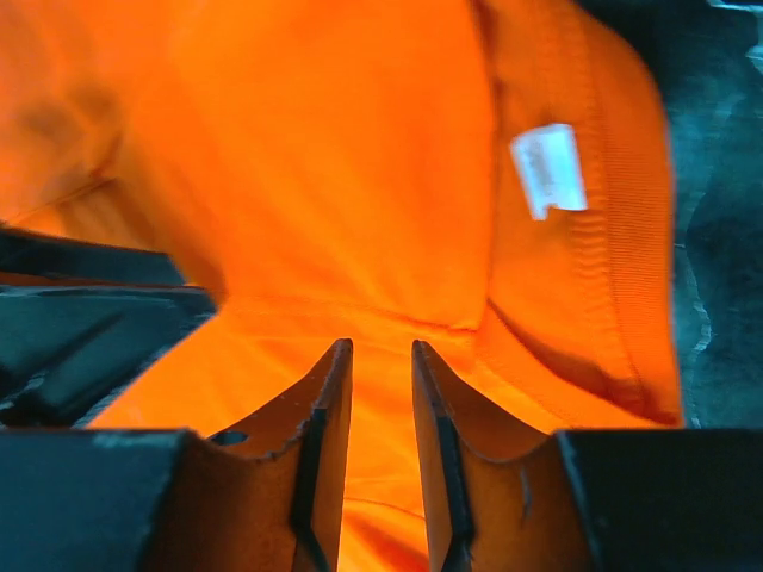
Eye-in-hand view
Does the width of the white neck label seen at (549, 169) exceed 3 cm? no
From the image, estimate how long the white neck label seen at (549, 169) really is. Approximately 2.5 cm.
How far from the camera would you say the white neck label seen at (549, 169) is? Somewhere near 13.9 cm.
